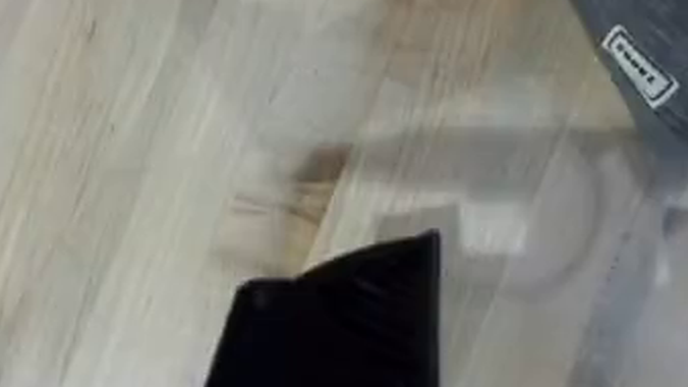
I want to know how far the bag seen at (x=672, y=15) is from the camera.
Looks like 27.7cm.
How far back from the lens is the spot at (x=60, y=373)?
I'd say 39.5cm.
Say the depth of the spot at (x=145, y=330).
Maybe 38.6cm.
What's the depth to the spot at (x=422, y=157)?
It's 36.0cm away.
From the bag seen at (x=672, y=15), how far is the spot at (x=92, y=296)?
I'd say 30.3cm.
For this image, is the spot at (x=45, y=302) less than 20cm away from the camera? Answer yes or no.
no
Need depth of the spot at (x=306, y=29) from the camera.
Looks like 37.3cm.
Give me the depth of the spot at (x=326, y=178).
36.9cm from the camera.
